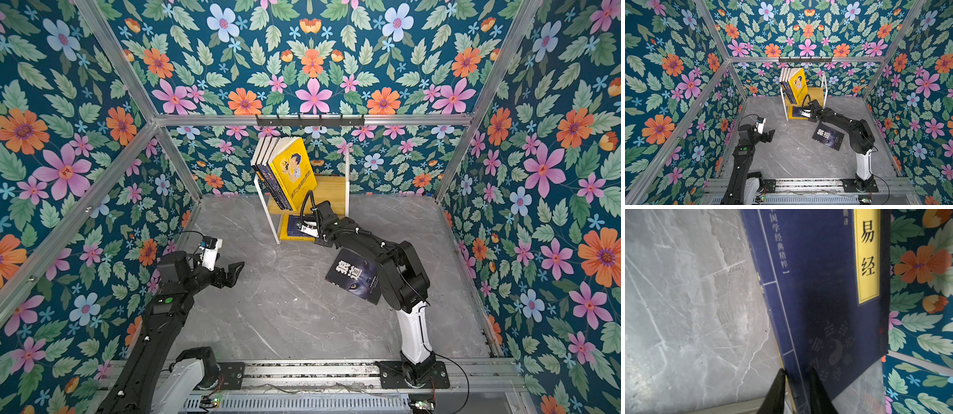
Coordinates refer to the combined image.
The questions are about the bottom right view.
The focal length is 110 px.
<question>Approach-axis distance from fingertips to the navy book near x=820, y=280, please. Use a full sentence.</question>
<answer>The approach depth from the fingertips to the navy book near x=820, y=280 is about 0.033 m.</answer>
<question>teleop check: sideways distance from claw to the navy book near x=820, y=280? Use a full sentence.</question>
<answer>Compared with the fingertips, the navy book near x=820, y=280 sits off to the side by 0.021 m right.</answer>
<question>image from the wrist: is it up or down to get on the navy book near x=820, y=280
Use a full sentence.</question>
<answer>Aiming the end effector at the navy book near x=820, y=280 requires, in the camera image, a move up.</answer>
